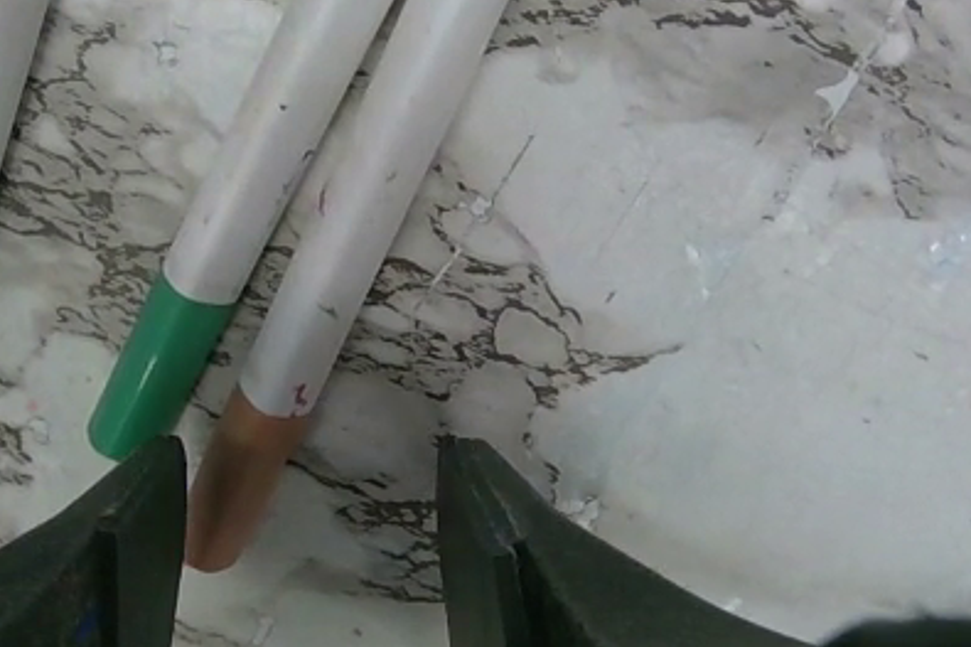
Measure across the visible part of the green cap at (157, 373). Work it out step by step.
True size ≈ 1.2 cm
Endpoints: (121, 357), (192, 390)
Size in the image = sqrt((192 - 121)^2 + (390 - 357)^2) = 78 px
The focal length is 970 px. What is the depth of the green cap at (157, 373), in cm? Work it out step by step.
Depth = focal length * true size / size in the image = 970 * 1.2 / 78 = 14.9 cm
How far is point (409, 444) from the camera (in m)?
0.159
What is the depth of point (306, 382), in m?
0.149
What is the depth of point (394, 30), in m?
0.139
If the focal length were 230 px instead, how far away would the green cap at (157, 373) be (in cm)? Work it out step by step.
Depth = focal length * true size / size in the image = 230 * 1.2 / 78 = 3.5 cm
